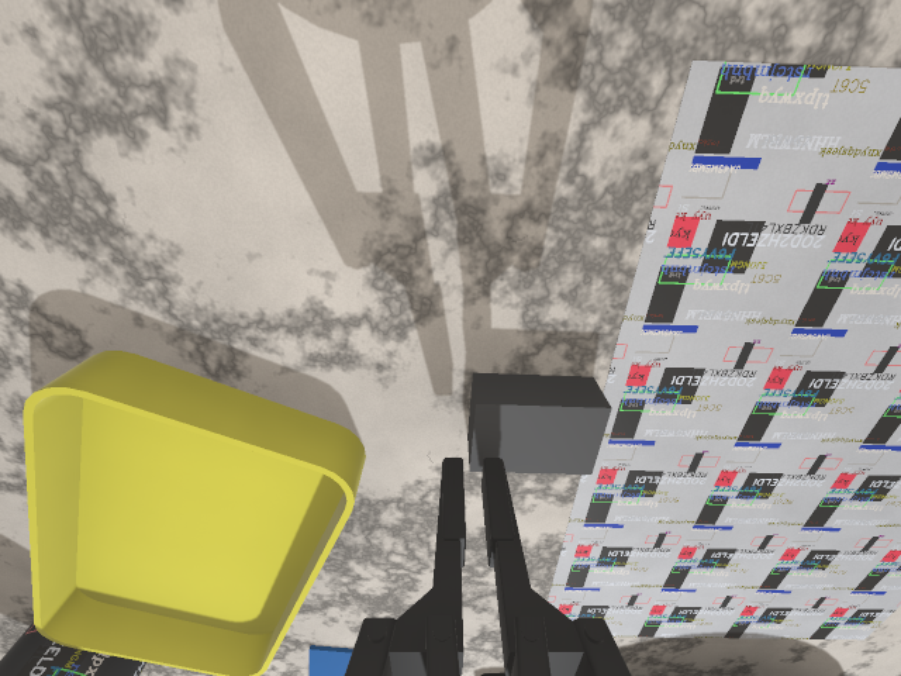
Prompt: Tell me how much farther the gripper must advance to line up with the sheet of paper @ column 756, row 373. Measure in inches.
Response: approximately 1 inch

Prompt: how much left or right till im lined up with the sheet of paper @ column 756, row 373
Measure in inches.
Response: right 4 inches

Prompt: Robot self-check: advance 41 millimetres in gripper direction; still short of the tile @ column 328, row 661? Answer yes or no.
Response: no

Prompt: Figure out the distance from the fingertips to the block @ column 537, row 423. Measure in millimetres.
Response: approximately 30 millimetres

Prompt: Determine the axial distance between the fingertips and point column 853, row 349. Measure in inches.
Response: approximately 1 inch

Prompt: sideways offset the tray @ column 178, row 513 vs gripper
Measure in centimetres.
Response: left 14 centimetres

